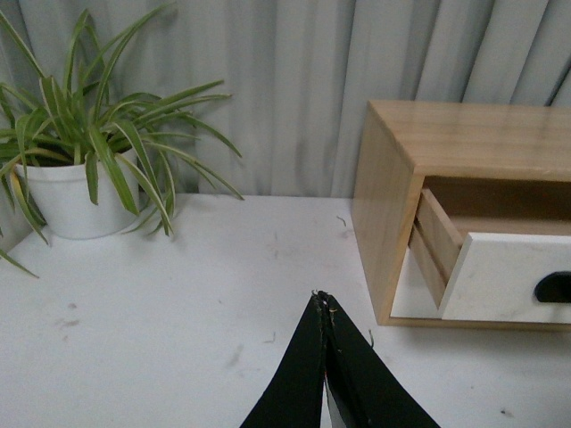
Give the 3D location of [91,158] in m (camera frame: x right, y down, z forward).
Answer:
(-0.247, -0.078, 0.451)

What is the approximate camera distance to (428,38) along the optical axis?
1.797ft

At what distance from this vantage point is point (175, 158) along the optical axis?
66.4 cm

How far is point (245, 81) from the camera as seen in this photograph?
1.924 feet

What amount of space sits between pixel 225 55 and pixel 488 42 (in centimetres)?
40.3

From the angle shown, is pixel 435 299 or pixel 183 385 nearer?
pixel 435 299

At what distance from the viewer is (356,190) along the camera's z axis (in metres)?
0.602

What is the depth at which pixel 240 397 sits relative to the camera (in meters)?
0.349

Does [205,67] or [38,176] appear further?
[205,67]

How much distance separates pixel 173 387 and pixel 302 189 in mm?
438

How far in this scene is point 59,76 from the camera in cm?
56.5

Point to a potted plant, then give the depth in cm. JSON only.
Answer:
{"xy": [76, 174], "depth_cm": 48.6}

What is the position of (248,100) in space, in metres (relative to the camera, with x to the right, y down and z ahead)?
(-0.062, -0.202, 0.604)

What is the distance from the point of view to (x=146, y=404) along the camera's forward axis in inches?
13.39

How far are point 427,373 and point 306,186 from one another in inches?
16.02

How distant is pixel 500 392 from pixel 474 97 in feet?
1.448

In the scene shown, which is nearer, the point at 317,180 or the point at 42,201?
the point at 42,201

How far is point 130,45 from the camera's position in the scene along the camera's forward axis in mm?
558
